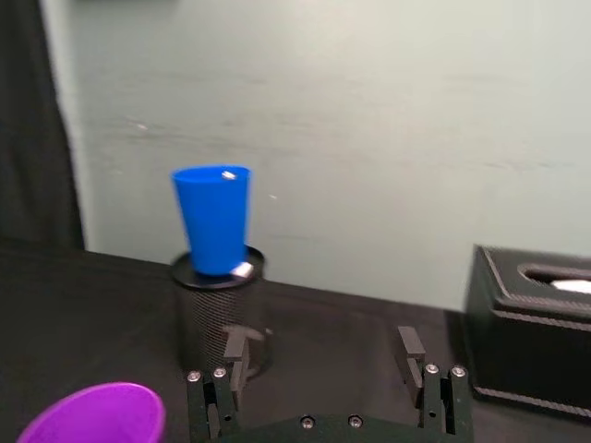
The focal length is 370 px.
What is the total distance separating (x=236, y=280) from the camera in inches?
11.58

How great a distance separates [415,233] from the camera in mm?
729

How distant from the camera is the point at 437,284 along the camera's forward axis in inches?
29.40

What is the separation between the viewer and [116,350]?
36.0 cm

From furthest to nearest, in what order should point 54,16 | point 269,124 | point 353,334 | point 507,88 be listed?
point 54,16 > point 269,124 > point 507,88 > point 353,334

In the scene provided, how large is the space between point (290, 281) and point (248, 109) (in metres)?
0.394

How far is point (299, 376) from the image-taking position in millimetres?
327

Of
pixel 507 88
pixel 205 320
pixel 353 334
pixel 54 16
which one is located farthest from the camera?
pixel 54 16

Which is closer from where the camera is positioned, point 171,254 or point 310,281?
point 310,281

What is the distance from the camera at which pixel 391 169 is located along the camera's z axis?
70.5cm

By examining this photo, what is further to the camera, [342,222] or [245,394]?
[342,222]

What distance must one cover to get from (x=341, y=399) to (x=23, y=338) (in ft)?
1.089

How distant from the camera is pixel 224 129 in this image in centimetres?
78.1

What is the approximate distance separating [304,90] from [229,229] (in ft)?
1.651

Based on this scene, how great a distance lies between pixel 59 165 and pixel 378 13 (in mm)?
772

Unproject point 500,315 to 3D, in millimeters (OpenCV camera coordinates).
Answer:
(158, 71, 276)

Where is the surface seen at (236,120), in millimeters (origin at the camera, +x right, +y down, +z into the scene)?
(-122, -215, 767)

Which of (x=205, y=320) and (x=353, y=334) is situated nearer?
(x=205, y=320)

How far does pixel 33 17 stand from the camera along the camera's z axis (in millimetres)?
769

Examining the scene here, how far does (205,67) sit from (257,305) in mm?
610

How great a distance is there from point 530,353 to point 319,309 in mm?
220

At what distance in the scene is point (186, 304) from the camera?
296mm

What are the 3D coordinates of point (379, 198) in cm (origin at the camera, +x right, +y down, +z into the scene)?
(16.9, -4.7, 72.9)
